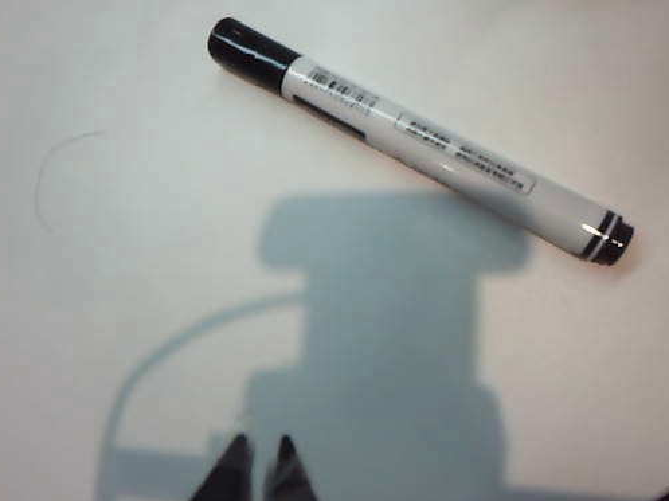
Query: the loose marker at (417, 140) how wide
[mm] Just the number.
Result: 14
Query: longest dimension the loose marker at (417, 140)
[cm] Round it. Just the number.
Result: 14
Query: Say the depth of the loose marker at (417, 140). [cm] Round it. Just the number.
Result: 18
